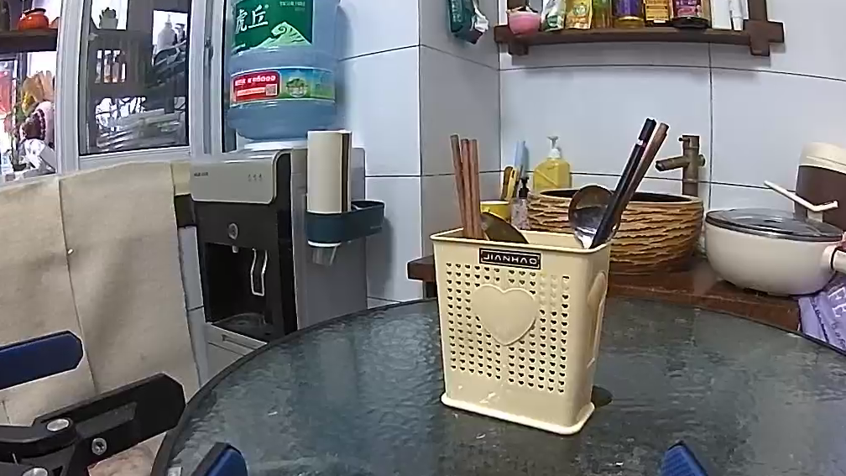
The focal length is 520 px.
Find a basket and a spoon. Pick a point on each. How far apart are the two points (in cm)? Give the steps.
Basket: at (519, 311), depth ≈ 40.7 cm
Spoon: at (589, 201), depth ≈ 40.9 cm
Offset across the image ≈ 10.7 cm
Depth offset = 40.9 - 40.7 = 0.2 cm
Straight-line distance = sqrt(offset across the image^2 + depth offset^2) = sqrt(10.7^2 + 0.2^2) = 10.7 cm
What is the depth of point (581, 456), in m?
0.382
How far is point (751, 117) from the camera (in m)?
1.075
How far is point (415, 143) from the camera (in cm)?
111.5
